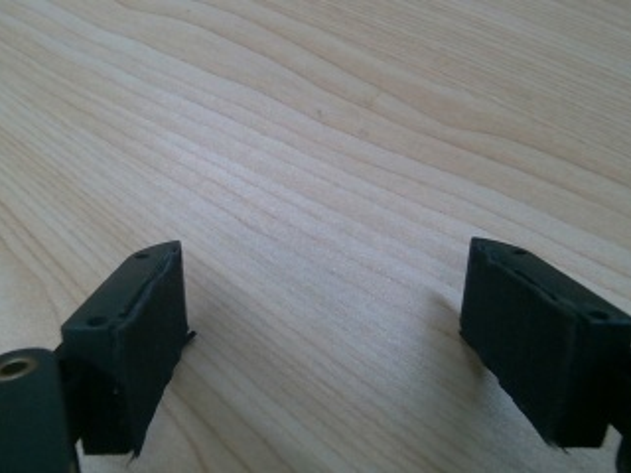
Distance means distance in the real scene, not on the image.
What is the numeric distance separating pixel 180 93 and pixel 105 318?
10.5 centimetres

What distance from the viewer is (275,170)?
0.426ft

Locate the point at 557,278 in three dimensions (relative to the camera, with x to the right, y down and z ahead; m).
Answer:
(0.040, 0.007, 0.074)

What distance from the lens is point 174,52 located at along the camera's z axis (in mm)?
155

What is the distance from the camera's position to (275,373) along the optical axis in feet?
0.328

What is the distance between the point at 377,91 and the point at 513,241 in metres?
0.067

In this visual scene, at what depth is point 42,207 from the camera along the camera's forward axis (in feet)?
0.389

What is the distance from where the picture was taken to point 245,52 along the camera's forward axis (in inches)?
6.15

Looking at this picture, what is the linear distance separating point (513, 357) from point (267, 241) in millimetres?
66

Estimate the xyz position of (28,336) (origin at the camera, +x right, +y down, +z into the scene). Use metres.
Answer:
(-0.070, 0.024, 0.100)

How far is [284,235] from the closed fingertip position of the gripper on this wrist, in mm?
14

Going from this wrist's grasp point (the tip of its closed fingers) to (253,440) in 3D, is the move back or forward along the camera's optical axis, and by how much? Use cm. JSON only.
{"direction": "back", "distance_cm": 2.0}

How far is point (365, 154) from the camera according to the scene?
135 mm

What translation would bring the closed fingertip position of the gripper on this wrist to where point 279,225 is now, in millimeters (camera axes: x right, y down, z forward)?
(-12, -9, 7)

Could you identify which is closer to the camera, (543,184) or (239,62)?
(543,184)

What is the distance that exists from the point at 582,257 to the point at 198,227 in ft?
0.348

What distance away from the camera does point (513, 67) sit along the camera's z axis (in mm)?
159

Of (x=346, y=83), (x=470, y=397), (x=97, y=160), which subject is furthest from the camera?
(x=346, y=83)

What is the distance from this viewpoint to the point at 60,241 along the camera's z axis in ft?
0.373

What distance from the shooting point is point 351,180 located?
0.425 feet

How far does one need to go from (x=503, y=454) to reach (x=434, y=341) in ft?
0.089

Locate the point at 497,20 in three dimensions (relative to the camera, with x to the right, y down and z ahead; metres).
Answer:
(0.072, -0.085, 0.172)

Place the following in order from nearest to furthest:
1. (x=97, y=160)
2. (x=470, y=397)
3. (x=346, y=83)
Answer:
(x=470, y=397), (x=97, y=160), (x=346, y=83)

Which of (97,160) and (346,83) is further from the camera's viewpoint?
(346,83)

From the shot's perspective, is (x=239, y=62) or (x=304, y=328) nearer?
(x=304, y=328)

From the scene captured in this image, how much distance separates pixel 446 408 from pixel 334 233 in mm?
51

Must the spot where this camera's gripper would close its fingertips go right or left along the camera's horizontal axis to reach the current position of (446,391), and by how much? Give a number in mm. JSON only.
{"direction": "right", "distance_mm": 28}
